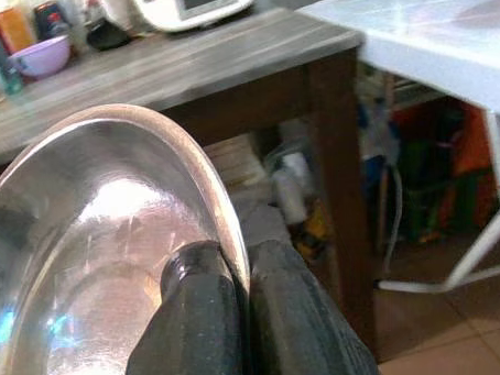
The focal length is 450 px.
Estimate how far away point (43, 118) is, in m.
0.676
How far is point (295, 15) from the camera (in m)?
0.753
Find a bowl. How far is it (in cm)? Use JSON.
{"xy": [41, 59], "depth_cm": 98.0}
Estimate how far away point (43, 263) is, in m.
0.189
